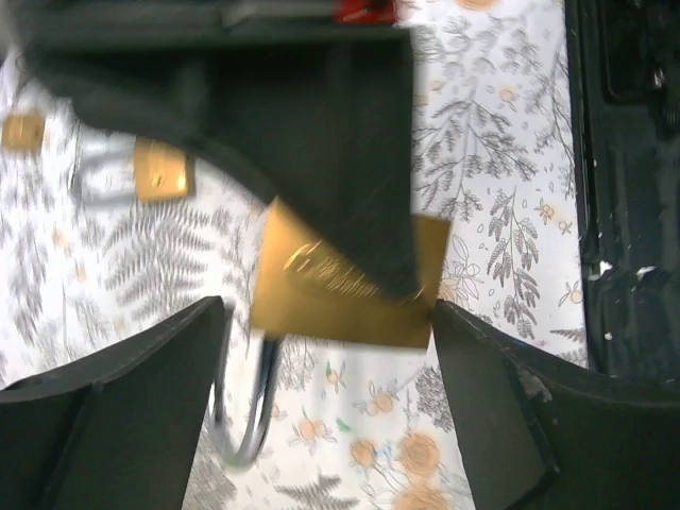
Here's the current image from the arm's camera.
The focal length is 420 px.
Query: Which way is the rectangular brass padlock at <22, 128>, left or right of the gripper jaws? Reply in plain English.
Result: The side of the gripper that the rectangular brass padlock at <22, 128> is on is the left.
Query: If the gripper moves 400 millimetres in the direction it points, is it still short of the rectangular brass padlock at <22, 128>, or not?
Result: No.
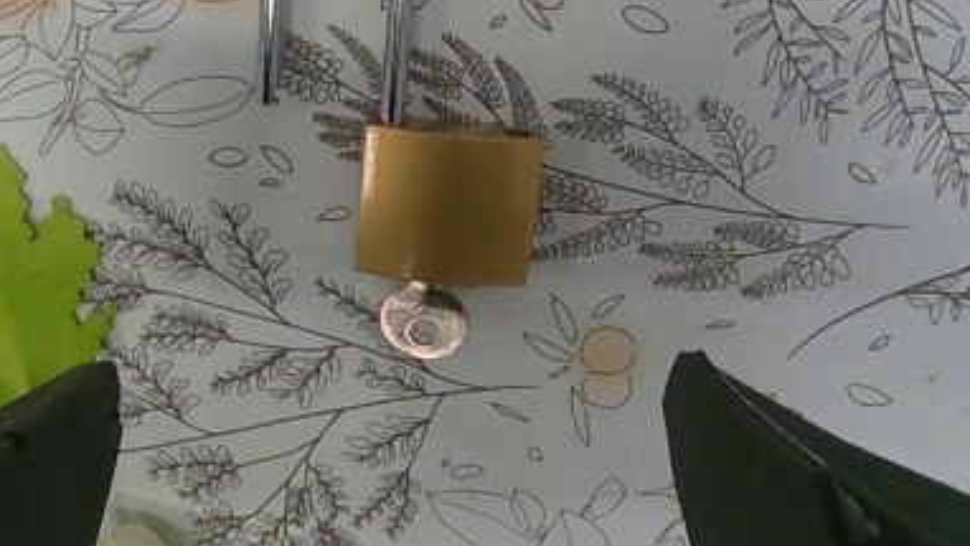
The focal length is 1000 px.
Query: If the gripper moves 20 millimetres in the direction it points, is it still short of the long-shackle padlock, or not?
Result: Yes.
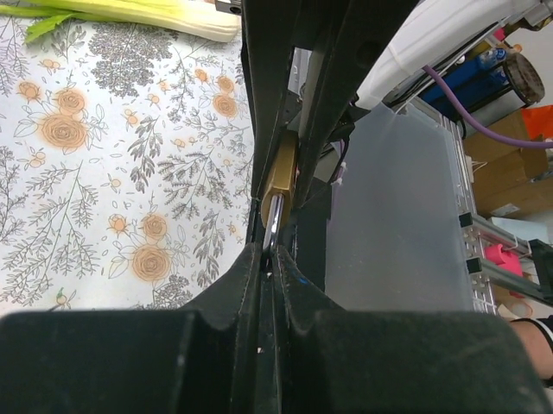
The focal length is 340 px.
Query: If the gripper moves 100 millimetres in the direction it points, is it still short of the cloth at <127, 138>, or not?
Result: Yes.
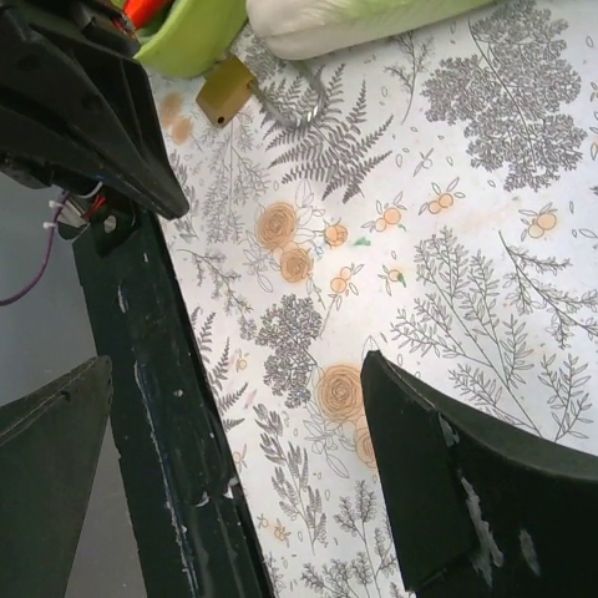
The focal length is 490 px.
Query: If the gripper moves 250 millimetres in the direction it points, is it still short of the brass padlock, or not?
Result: Yes.
